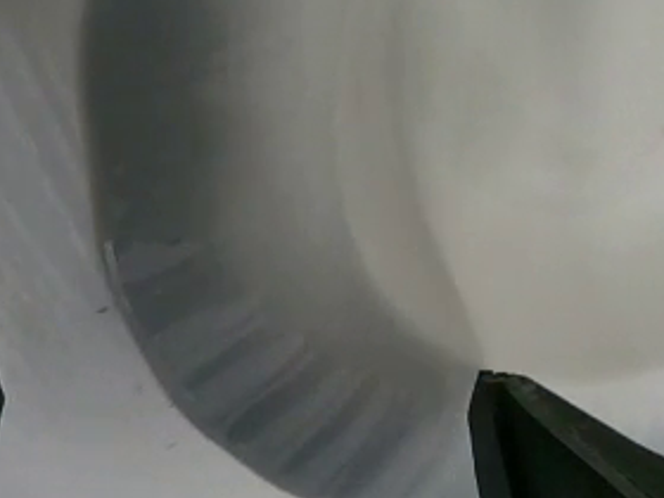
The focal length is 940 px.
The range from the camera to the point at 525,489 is 5.1 inches.
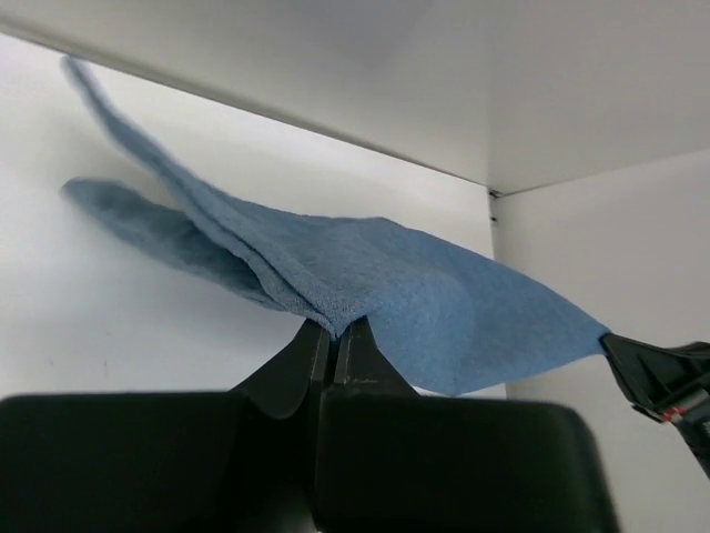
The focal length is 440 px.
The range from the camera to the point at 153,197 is 18.6 inches.
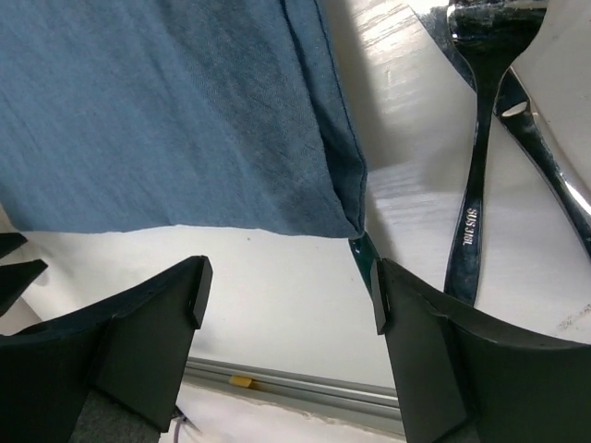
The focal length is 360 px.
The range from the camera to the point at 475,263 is 6.6 inches.
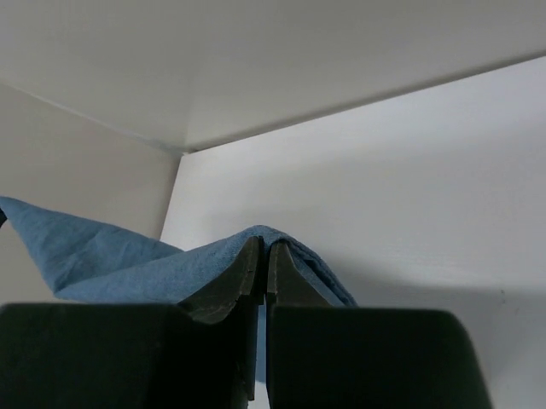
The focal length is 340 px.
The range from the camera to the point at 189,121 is 29.8 inches.
